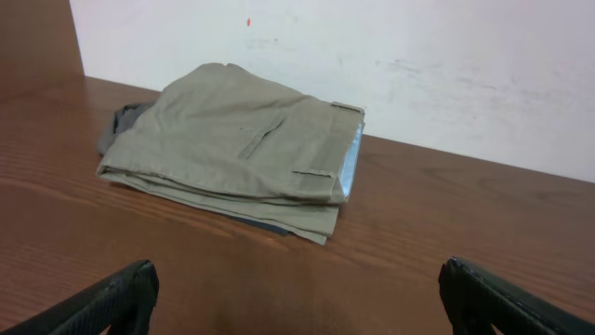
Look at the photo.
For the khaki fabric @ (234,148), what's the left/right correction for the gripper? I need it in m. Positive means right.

-0.078

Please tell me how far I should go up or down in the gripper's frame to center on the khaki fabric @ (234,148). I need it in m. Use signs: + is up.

-0.067

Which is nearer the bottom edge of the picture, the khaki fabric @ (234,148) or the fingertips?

the fingertips

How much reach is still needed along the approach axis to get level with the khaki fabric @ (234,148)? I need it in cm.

26.6

